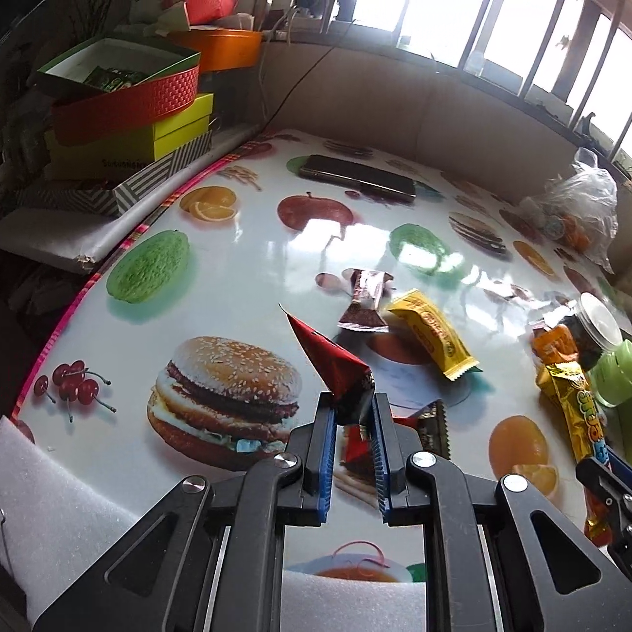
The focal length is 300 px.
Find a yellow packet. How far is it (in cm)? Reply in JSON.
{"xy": [431, 327], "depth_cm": 21.2}
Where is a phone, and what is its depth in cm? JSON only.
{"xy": [372, 181], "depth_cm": 37.4}
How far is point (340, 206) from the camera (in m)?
0.326
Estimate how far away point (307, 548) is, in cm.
12.5
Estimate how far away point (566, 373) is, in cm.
17.5
